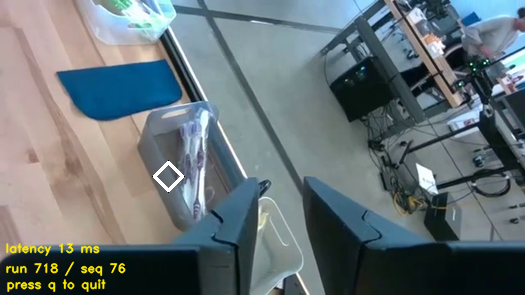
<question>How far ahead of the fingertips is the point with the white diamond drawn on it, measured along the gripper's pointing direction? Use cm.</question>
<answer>27 centimetres along the approach axis.</answer>
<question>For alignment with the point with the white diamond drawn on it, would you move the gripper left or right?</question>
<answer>Left.</answer>
